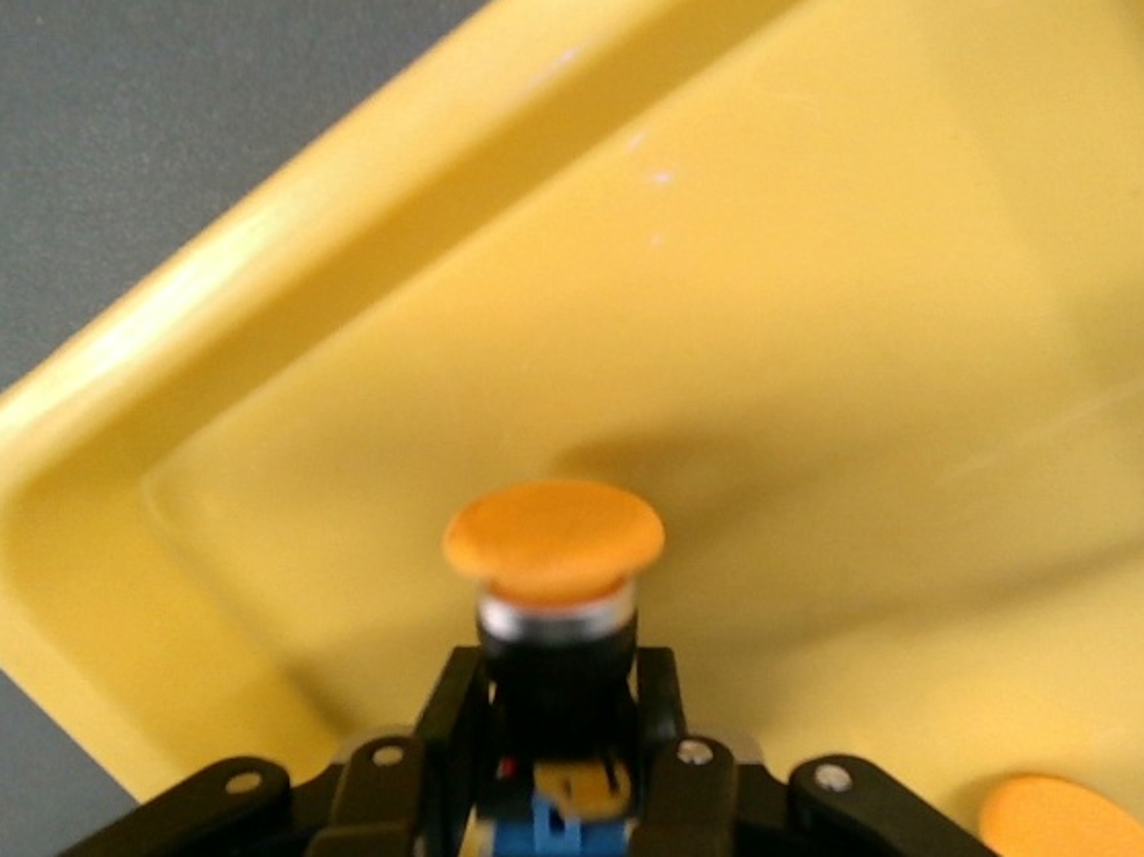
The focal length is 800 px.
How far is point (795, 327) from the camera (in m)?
0.154
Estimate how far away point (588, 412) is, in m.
0.163
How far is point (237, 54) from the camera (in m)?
0.144
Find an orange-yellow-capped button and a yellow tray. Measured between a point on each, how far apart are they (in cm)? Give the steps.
Orange-yellow-capped button: pixel (555, 543), depth ≈ 13.5 cm
Yellow tray: pixel (828, 241), depth ≈ 14.9 cm
Offset in the image plane ≈ 7.4 cm
Depth offset = 14.9 - 13.5 = 1.4 cm
Straight-line distance = sqrt(offset in the image plane^2 + depth offset^2) = sqrt(7.4^2 + 1.4^2) = 7.5 cm
